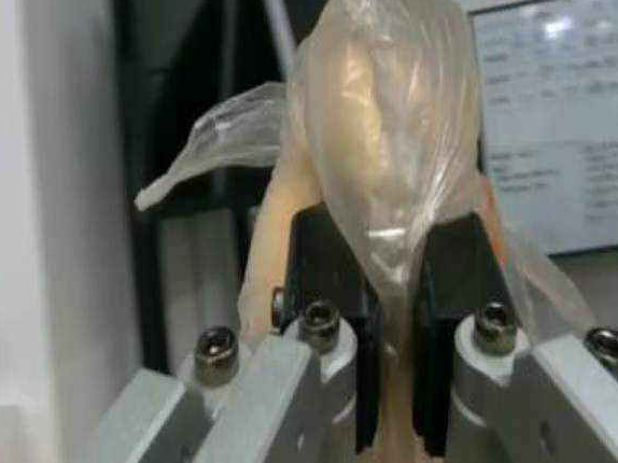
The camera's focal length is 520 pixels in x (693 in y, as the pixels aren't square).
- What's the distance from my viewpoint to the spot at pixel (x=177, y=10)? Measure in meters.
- 0.859 meters
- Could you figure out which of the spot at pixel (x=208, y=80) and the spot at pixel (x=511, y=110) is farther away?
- the spot at pixel (x=511, y=110)
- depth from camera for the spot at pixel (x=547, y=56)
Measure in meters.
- 2.262 meters
